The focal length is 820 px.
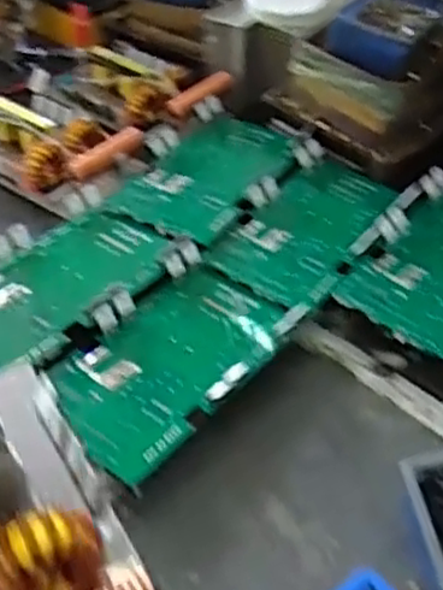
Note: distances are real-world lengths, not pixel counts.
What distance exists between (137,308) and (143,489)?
0.551 ft

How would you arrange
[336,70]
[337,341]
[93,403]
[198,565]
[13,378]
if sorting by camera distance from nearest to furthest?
[13,378]
[198,565]
[93,403]
[337,341]
[336,70]

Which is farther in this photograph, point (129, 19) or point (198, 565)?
point (129, 19)

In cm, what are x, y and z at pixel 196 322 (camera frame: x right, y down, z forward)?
(-2.2, 2.3, 72.7)

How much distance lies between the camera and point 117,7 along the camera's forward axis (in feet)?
3.533

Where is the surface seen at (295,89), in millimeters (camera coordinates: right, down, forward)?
(89, -246, 960)

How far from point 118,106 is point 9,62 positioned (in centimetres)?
20.6

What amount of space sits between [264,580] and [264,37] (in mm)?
624

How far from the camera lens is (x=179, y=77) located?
1003 mm

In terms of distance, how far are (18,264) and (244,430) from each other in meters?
0.261

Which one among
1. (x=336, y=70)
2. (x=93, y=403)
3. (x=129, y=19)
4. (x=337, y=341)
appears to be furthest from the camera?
(x=129, y=19)

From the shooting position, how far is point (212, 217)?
825mm

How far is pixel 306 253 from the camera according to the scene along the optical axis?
0.811 meters

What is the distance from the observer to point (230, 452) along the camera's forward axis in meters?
0.680

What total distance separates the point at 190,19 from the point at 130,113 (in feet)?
0.521

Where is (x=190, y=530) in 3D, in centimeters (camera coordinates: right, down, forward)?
(-2.2, 17.0, 61.5)

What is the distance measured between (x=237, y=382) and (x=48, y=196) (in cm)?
33.3

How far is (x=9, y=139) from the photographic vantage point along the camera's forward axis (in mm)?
923

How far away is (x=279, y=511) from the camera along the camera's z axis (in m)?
0.637

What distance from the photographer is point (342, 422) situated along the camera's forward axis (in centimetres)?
70.1

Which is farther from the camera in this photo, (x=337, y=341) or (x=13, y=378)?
(x=337, y=341)

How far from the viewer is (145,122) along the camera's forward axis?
3.175ft

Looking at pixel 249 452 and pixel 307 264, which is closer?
pixel 249 452
